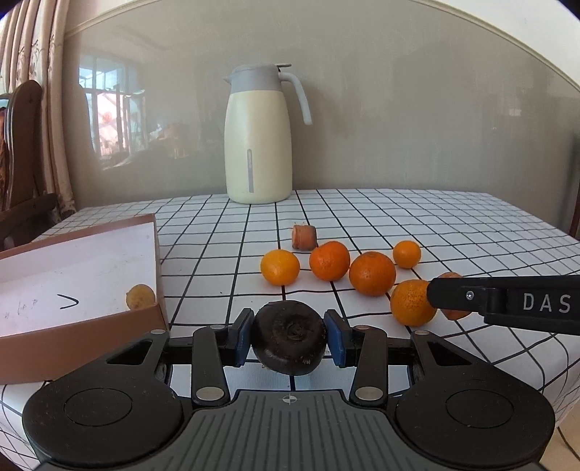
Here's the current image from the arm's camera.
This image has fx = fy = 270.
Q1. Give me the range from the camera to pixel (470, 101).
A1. 54.4 cm

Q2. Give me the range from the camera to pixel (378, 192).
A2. 57.5 cm

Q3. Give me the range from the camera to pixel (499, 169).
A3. 62.5 cm

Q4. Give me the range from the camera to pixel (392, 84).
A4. 53.2 cm

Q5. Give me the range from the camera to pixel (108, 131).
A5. 52.7 cm

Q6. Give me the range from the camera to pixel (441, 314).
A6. 20.2 cm

